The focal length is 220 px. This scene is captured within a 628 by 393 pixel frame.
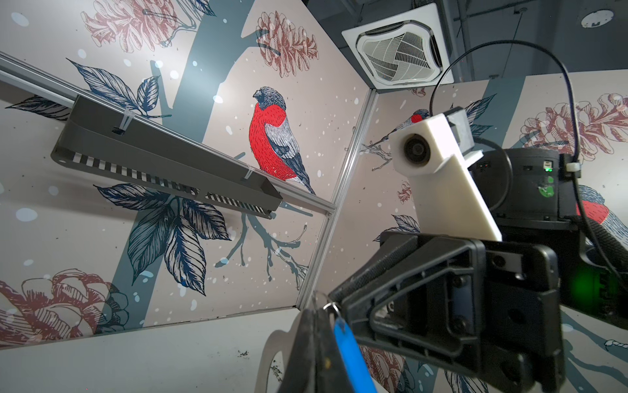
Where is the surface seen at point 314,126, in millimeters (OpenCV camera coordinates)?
(9, -228, 830)

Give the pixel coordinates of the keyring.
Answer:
[352,359]

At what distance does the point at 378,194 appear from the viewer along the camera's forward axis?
0.859m

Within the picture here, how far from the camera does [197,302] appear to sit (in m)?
0.642

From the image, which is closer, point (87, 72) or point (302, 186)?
point (87, 72)

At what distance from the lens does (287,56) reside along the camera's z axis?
696 mm

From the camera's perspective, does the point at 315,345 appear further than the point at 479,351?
No

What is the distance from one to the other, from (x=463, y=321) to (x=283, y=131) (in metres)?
0.694

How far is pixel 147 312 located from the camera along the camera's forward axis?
1.812 ft

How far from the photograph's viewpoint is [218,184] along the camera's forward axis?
45.0 cm

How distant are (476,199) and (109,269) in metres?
0.669

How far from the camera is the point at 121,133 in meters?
0.424

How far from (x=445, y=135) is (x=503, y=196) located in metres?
0.085

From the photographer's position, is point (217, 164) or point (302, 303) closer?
point (217, 164)

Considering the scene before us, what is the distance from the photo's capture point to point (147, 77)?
0.468m

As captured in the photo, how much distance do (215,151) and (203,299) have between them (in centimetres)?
41.2

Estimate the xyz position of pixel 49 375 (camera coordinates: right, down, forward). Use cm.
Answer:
(-42.8, 27.9, 35.9)

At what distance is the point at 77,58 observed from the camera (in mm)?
394
